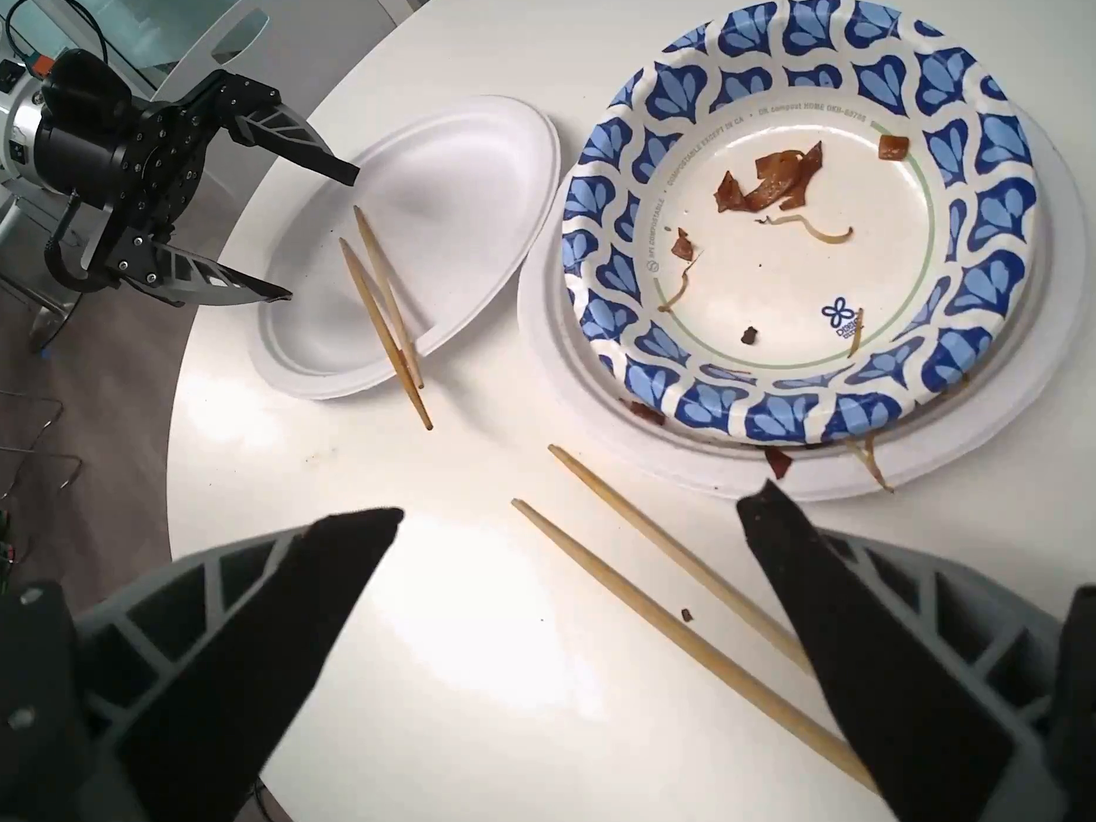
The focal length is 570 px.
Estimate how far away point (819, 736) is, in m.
0.172
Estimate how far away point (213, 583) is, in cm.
7.6
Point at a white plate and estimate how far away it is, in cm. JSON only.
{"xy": [456, 189], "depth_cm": 40.4}
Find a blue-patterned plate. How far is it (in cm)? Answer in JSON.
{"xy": [837, 72], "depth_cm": 22.6}
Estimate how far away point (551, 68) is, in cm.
44.2
